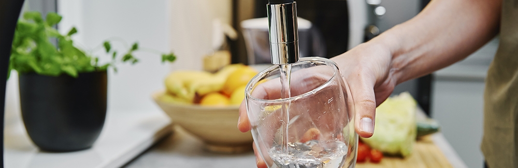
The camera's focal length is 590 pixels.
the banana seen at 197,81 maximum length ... 17.1 centimeters
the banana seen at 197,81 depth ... 123.8 centimeters
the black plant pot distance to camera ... 102.6 centimeters
